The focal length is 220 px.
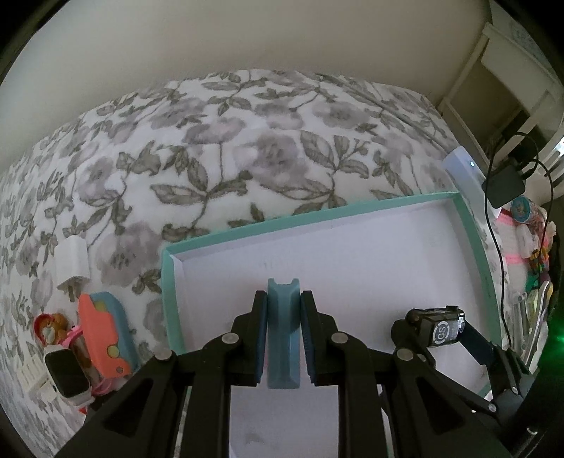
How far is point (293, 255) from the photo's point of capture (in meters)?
0.165

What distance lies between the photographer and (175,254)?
0.142 metres

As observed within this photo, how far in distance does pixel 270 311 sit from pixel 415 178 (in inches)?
8.65

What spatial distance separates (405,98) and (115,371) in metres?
0.530

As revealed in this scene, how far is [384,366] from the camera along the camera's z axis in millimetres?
62

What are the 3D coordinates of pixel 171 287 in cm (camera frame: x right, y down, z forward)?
(-7.4, 3.1, 13.2)

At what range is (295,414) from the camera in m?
0.126

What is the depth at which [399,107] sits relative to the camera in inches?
10.38

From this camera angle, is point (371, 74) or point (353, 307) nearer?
point (353, 307)

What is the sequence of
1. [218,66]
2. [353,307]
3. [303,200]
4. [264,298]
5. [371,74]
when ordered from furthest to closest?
1. [371,74]
2. [218,66]
3. [303,200]
4. [353,307]
5. [264,298]

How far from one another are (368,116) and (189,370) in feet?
1.033

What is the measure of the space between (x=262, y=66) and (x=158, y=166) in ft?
0.884

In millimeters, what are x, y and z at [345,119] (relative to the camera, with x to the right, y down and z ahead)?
(79, -152, 230)

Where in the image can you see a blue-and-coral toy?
(104, 338)

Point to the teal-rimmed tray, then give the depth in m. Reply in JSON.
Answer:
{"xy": [353, 206], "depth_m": 0.155}

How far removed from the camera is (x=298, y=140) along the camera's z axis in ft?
0.662

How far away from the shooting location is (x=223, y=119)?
214mm

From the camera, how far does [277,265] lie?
0.533 feet

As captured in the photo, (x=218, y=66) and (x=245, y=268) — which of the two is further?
(x=218, y=66)
